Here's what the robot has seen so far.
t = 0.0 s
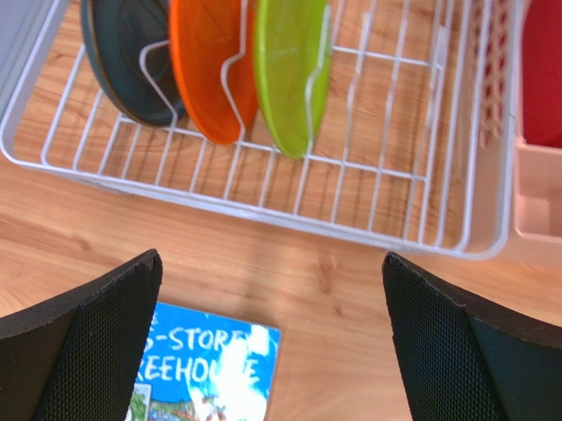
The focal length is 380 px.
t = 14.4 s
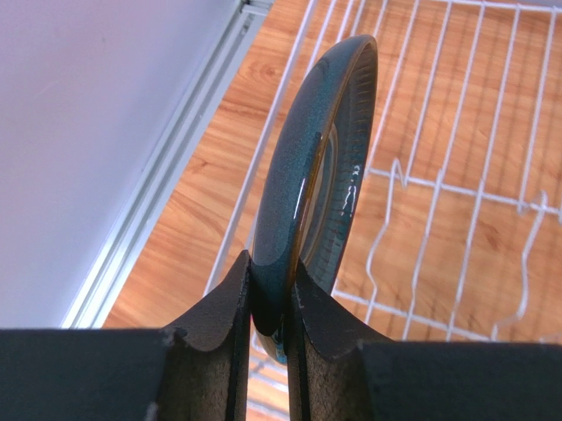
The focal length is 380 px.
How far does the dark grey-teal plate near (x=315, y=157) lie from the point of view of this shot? 11.0 centimeters
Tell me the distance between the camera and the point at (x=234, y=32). 46.2 centimeters
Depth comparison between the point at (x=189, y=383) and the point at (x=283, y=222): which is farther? the point at (x=283, y=222)
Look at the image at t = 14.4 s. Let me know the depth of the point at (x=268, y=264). 11.1 centimeters
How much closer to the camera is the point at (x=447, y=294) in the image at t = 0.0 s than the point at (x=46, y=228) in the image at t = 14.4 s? 24.8 centimeters
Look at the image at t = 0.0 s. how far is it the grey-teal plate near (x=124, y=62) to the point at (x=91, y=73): 13.6 centimeters
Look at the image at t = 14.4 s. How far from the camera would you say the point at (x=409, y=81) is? 37.2 centimeters
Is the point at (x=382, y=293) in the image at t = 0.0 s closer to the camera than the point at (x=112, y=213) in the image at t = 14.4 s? yes
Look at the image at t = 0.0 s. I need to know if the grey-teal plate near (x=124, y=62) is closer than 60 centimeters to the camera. yes
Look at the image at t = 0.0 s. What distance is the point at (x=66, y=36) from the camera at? 37.9 centimeters
